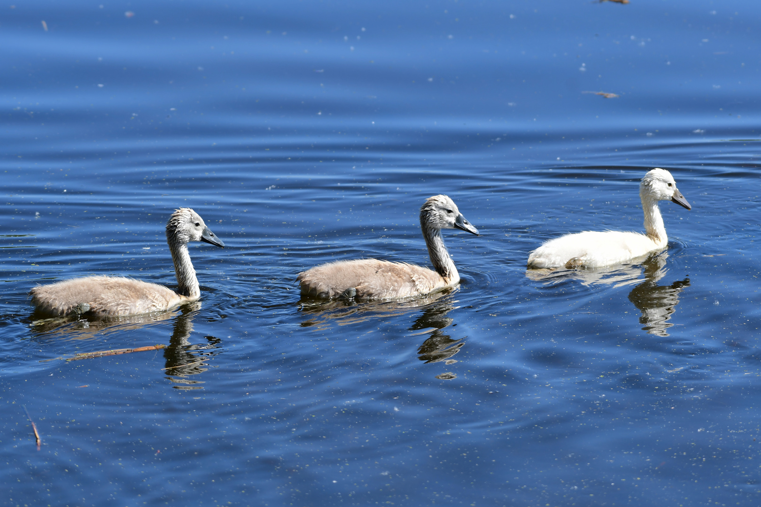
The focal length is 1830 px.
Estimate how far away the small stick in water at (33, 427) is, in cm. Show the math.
Endpoints: (24, 405), (40, 449)
Actual size ≈ 29.8 cm
Size in pixels = sqrt((40 - 24)^2 + (449 - 405)^2) = 47 px
Distance = focal length * actual size / size in pixels = 1830 * 29.8 / 47 = 1160.3 cm
